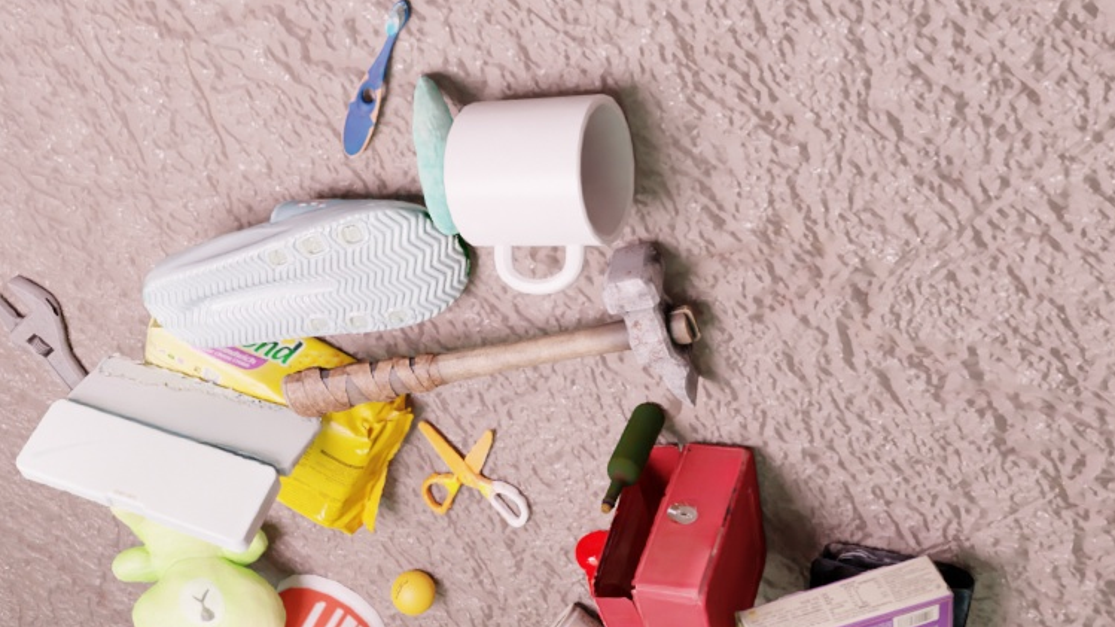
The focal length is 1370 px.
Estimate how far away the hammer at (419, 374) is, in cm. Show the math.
Edge pixels: (281, 380), (693, 366)
Physical size parallel to the image plane ≈ 29.4 cm
Apparent size = √((693 − 281)² + (380 − 366)²) = 412 px
Distance from the camera = focal length × physical size ÷ apparent size = 1370 × 29.4 ÷ 412 = 97.8 cm
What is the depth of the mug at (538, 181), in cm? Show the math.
Edge pixels: (538, 97), (538, 294)
Physical size parallel to the image plane ≈ 12.3 cm
Apparent size = 294 − 97 = 197 px
Distance from the camera = focal length × physical size ÷ apparent size = 1370 × 12.3 ÷ 197 = 85.5 cm
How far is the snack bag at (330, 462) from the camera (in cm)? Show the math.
Edge pixels: (148, 322), (380, 504)
Physical size parallel to the image plane ≈ 24.4 cm
Apparent size = √((380 − 148)² + (504 − 322)²) = 295 px
Distance from the camera = focal length × physical size ÷ apparent size = 1370 × 24.4 ÷ 295 = 113.3 cm
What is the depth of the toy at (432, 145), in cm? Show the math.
Edge pixels: (431, 78), (436, 227)
Physical size parallel to the image plane ≈ 9.7 cm
Apparent size = √((436 − 431)² + (227 − 78)²) = 149 px
Distance from the camera = focal length × physical size ÷ apparent size = 1370 × 9.7 ÷ 149 = 89.2 cm
